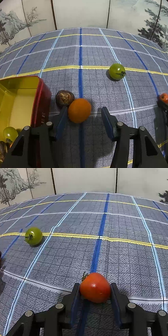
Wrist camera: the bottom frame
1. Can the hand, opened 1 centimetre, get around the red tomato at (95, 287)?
No
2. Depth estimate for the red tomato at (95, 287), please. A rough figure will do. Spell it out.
Ten centimetres
